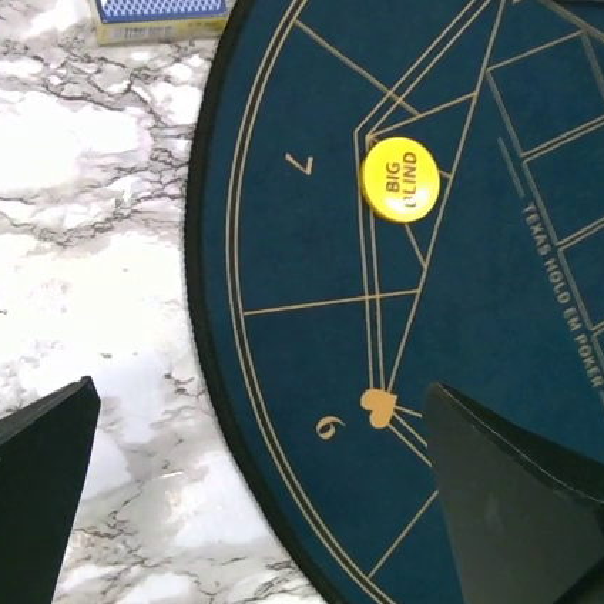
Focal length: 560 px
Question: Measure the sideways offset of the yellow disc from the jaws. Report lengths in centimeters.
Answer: right: 7.6

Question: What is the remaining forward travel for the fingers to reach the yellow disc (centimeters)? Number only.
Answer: 19.7

